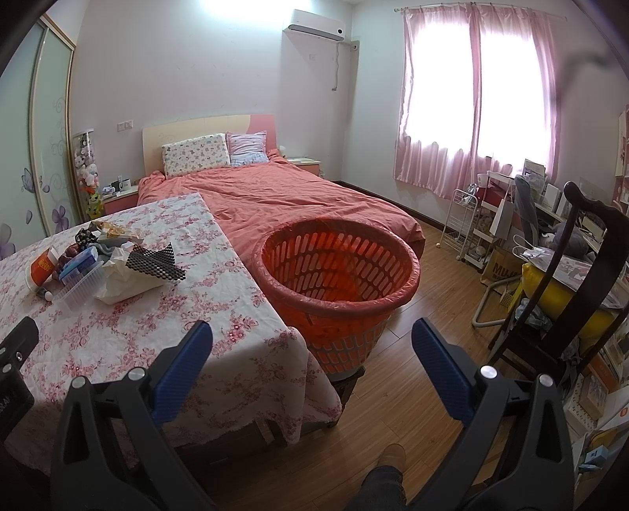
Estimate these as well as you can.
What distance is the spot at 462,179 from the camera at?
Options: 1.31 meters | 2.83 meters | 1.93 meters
1.93 meters
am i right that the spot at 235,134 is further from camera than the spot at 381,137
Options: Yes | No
No
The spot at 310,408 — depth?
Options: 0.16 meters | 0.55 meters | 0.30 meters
0.30 meters
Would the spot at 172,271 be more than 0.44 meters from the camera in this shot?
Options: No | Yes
No
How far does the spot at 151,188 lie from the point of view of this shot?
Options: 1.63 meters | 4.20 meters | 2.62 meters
1.63 meters
